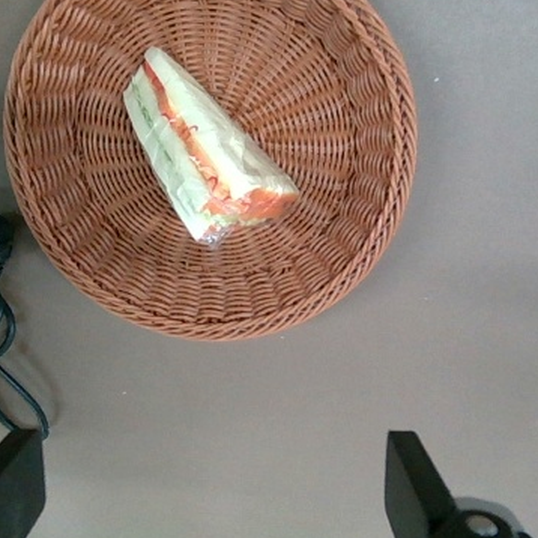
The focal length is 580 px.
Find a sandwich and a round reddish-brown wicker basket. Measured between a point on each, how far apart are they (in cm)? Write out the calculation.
Sandwich: pixel (205, 161), depth ≈ 36.0 cm
Round reddish-brown wicker basket: pixel (356, 81), depth ≈ 42.0 cm
Offset in the image plane ≈ 12.3 cm
Depth offset = 42.0 - 36.0 = 6.0 cm
Straight-line distance = sqrt(offset in the image plane^2 + depth offset^2) = sqrt(12.3^2 + 6.0^2) = 13.7 cm
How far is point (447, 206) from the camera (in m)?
0.473
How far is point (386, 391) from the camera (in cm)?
53.5
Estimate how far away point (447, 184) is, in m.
0.467
